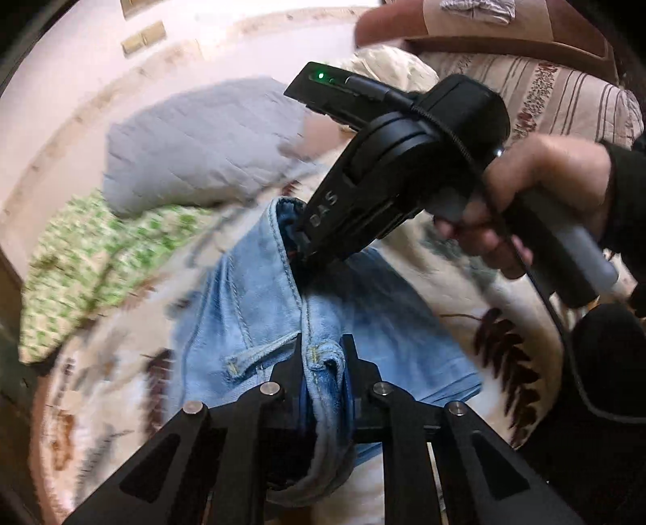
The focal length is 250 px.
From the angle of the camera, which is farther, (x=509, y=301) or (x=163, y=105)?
(x=163, y=105)

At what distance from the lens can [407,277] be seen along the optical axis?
0.830 feet

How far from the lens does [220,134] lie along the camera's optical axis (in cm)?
44.9

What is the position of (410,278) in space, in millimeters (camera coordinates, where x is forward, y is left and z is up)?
(250, -94, 0)

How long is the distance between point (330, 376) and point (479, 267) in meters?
0.204

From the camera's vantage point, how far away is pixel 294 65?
0.673 metres

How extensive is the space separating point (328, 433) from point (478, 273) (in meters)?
0.214

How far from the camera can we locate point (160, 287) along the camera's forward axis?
1.251ft

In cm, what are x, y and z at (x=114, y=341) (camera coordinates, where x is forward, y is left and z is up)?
(31.0, 35.9, -11.0)

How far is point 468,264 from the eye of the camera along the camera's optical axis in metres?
0.218

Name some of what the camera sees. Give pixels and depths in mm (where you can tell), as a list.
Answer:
- light blue jeans (258, 290)
- grey pillow (194, 149): 440 mm
- striped cushion (565, 93)
- leaf-patterned bedspread (464, 282): 217 mm
- green-patterned pillow (101, 258)

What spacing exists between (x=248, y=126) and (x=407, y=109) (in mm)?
512

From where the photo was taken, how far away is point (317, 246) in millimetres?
123

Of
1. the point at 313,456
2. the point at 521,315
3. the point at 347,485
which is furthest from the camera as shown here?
the point at 521,315

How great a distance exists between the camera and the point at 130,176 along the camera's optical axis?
1.420 ft

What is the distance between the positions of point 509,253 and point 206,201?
1.850 ft

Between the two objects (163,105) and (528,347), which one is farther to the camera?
(163,105)

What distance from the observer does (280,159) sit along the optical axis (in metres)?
0.483
